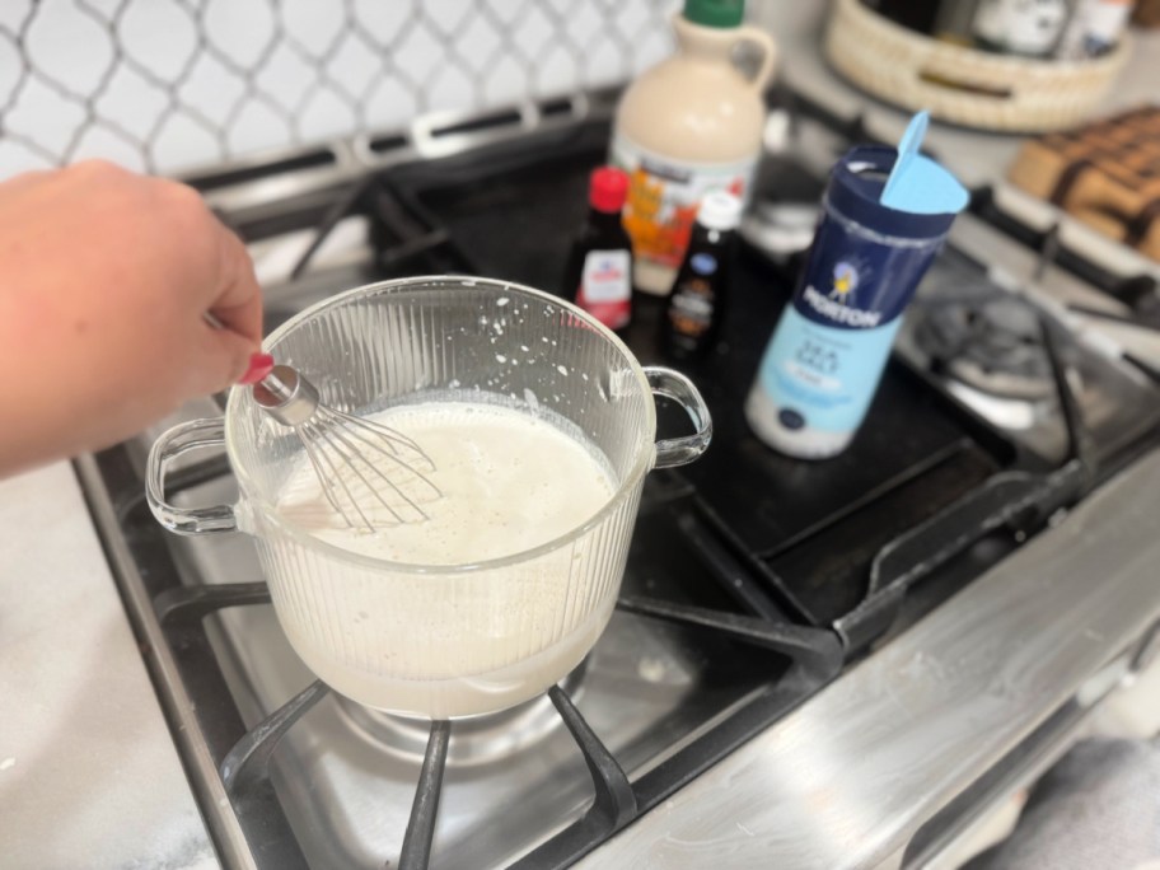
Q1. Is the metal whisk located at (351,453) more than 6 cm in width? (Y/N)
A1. N

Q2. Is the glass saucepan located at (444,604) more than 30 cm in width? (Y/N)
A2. N

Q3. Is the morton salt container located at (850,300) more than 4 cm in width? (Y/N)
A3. Y

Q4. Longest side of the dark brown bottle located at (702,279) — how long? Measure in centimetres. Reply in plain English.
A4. The length of the dark brown bottle located at (702,279) is about 10.2 cm.

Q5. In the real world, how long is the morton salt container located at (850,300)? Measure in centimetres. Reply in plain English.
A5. At full length, the morton salt container located at (850,300) measures close to 19.2 cm.

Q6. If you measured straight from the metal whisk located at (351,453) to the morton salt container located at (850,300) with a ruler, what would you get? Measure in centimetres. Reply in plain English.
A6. In the real scene, the metal whisk located at (351,453) and the morton salt container located at (850,300) are separated by 27.3 cm, point to point.

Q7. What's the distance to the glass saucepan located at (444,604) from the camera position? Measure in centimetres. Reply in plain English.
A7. Looking through the camera, the glass saucepan located at (444,604) is about 53.2 cm away.

